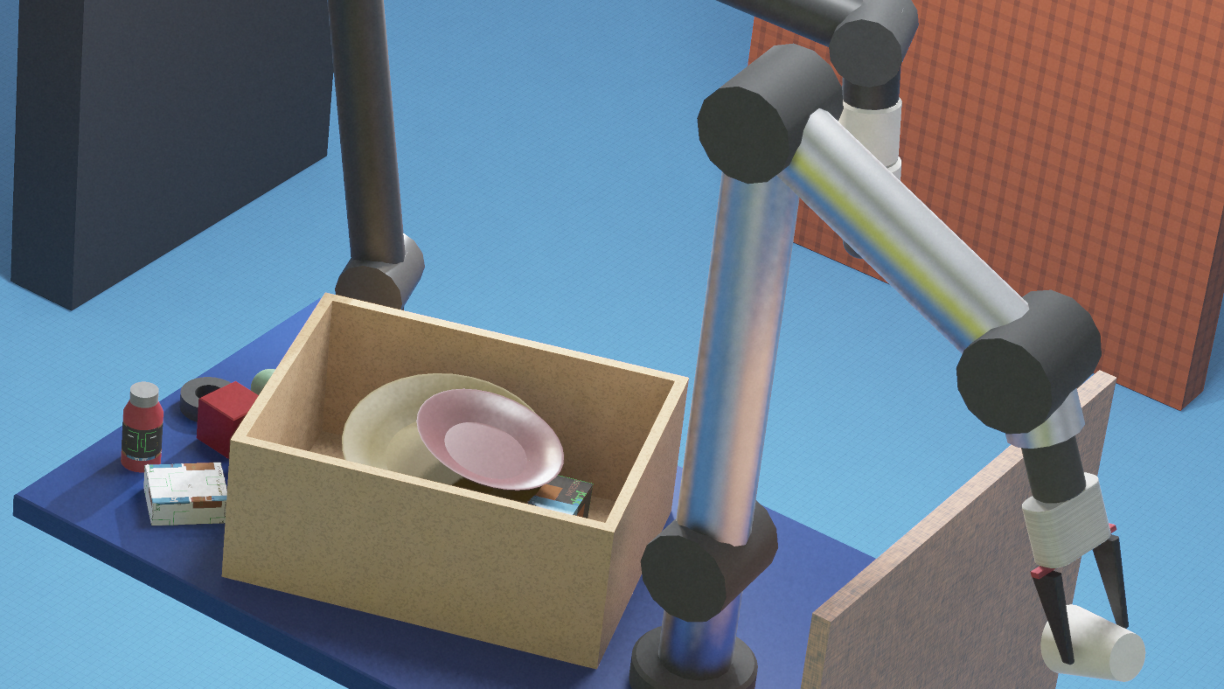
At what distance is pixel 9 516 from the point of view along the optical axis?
5.609m

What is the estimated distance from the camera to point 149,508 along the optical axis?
4500 mm

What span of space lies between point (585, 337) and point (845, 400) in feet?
1.248

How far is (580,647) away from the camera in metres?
4.348

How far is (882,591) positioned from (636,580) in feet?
1.766

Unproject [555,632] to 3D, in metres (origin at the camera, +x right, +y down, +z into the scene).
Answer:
(-0.057, 0.289, 4.346)

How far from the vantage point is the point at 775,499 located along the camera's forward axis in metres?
5.818

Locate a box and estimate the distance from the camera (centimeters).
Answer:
[185, 493], 448.8 centimeters

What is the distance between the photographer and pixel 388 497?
431.6 centimetres

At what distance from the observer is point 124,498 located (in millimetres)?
4521

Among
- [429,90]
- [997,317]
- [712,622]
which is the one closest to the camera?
[997,317]

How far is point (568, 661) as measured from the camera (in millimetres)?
4361

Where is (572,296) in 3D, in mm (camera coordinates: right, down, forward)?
(-57, -68, 6194)

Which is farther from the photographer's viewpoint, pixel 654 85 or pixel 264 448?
pixel 654 85

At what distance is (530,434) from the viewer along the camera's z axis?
4.471m

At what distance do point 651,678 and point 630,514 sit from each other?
0.169m

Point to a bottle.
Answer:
(142, 428)

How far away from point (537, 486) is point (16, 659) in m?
1.199

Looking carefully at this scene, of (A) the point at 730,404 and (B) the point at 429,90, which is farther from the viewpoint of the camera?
(B) the point at 429,90
